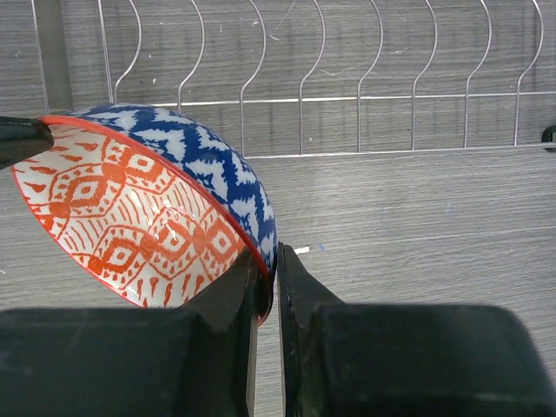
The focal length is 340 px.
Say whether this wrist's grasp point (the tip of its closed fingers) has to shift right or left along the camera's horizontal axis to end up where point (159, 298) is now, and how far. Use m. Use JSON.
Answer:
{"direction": "left", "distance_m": 0.060}

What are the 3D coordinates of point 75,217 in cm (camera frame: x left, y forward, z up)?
(9.7, 16.6, -0.3)

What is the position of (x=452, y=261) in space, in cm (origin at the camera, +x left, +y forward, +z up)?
(-15.5, 29.3, -4.3)

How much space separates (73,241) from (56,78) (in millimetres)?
149

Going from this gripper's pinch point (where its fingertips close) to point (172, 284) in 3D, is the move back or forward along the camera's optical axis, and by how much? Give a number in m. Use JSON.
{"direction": "forward", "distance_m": 0.037}

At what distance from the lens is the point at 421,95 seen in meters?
0.28

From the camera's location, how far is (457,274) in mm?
295

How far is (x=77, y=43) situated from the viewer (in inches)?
9.70

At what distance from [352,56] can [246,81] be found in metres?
0.09

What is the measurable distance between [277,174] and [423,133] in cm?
12.6

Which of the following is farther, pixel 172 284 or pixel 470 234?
pixel 470 234

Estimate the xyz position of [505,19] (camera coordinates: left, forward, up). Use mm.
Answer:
(-193, 281, 161)

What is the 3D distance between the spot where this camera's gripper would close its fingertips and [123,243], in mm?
85

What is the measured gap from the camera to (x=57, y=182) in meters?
0.15

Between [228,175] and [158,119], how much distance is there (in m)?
0.03

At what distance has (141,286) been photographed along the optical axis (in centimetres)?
18.4

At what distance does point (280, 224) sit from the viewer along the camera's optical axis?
274 mm

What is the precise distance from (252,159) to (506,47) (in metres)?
0.23

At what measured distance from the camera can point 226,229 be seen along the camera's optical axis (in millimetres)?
173

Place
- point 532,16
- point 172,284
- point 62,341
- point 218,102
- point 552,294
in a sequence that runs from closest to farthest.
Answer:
1. point 62,341
2. point 172,284
3. point 218,102
4. point 532,16
5. point 552,294

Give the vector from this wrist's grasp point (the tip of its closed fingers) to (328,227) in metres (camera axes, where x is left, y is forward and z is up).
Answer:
(-0.047, 0.129, 0.006)

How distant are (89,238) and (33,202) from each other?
0.03m

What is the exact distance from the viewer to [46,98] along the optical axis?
0.25 metres

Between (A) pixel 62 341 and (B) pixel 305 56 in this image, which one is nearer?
(A) pixel 62 341

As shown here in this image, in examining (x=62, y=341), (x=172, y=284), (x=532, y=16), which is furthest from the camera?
(x=532, y=16)

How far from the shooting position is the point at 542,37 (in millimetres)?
286

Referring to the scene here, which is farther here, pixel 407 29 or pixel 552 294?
pixel 552 294
